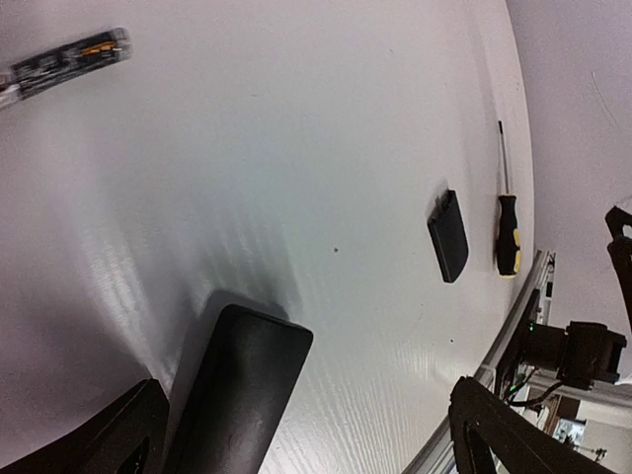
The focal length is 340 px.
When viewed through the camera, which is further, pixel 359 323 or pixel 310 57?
pixel 359 323

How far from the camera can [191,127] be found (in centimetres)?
9.8

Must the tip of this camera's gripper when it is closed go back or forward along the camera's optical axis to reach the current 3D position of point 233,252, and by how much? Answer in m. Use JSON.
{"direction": "forward", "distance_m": 0.019}

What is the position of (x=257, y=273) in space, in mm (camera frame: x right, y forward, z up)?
(-18, 119, -15)

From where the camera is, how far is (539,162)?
440 mm

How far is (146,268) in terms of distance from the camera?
0.09 meters

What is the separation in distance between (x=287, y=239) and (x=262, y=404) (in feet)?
0.21

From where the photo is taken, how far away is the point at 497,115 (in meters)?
0.29

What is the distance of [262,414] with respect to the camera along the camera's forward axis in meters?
0.11

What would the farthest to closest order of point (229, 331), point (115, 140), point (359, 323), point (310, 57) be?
1. point (359, 323)
2. point (310, 57)
3. point (229, 331)
4. point (115, 140)

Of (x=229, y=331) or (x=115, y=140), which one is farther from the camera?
(x=229, y=331)

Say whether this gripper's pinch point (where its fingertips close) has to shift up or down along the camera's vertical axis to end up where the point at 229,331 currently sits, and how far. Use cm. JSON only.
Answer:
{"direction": "up", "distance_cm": 2.0}

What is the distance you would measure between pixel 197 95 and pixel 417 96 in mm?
137

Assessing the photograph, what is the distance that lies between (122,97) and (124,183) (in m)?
0.03

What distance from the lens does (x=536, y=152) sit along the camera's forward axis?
0.44 meters

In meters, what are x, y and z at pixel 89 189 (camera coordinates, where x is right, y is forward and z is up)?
(-0.060, 0.079, 0.012)

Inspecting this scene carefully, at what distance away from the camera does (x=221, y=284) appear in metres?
0.11

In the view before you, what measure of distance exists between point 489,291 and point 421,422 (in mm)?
150

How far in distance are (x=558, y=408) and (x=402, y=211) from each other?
3.15 meters

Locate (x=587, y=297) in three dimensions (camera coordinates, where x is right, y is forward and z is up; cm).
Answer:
(51.5, 46.2, -12.2)

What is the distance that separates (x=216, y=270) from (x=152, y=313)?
0.085 ft

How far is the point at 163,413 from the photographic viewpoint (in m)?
0.09

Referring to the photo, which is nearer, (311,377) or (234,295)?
(234,295)

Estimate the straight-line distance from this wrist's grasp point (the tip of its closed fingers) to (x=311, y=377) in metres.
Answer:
0.05

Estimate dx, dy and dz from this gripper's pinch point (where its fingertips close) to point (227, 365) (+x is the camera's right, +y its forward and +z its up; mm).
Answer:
(-26, 10, 8)

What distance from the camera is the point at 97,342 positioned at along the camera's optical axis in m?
0.08

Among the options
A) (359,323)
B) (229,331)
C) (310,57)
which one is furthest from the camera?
(359,323)
